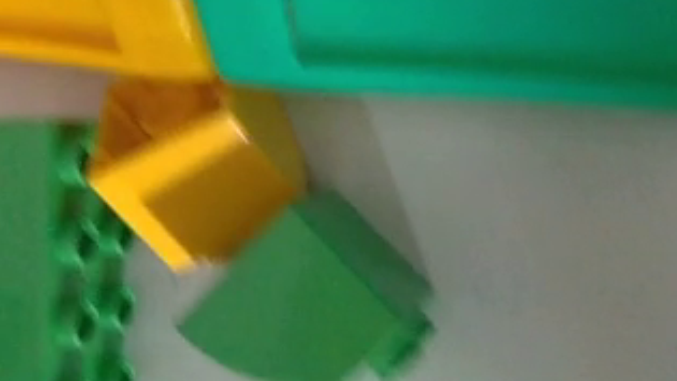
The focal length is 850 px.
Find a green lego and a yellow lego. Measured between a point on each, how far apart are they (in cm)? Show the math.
Green lego: at (50, 302), depth ≈ 16.1 cm
Yellow lego: at (198, 166), depth ≈ 15.4 cm
Offset across the image ≈ 3.9 cm
Depth offset = 16.1 - 15.4 = 0.7 cm
Straight-line distance = √(offset across the image² + depth offset²) = √(3.9² + 0.7²) = 4.0 cm
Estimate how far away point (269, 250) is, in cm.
14.4
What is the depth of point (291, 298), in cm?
14.3
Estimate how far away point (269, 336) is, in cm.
14.4
